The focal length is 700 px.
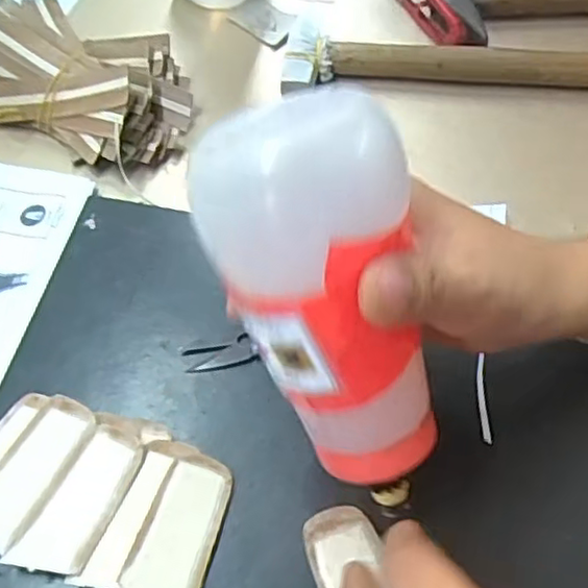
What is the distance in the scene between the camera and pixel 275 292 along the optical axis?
0.664ft

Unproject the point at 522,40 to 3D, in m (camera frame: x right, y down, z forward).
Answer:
(0.163, -0.181, 0.510)

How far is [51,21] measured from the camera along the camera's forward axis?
0.468 m

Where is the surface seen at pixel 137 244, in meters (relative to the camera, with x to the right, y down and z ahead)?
(-0.086, -0.027, 0.382)

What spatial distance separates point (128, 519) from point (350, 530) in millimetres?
95

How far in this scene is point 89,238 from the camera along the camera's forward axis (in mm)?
389

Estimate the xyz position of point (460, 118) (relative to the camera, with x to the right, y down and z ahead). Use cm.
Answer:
(11.0, -11.5, 46.7)

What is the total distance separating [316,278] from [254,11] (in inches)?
14.87

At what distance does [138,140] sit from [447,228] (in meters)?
0.253

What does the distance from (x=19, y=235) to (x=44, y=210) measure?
0.070ft

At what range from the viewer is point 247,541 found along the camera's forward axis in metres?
0.297

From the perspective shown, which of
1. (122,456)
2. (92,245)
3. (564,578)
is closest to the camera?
(564,578)

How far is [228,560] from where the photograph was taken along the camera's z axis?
293mm

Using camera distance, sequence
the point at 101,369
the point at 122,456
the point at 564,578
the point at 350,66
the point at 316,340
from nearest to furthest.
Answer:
the point at 316,340 < the point at 564,578 < the point at 122,456 < the point at 101,369 < the point at 350,66

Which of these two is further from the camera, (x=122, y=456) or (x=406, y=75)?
(x=406, y=75)

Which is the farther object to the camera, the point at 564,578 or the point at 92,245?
the point at 92,245

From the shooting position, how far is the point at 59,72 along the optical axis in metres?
0.444

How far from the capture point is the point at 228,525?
0.301 meters

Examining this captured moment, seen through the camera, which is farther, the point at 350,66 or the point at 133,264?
the point at 350,66

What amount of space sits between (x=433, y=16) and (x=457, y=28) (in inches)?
1.11

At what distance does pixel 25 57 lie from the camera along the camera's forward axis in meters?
0.446

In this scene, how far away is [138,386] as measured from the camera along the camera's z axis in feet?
1.105

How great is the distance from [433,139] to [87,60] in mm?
225
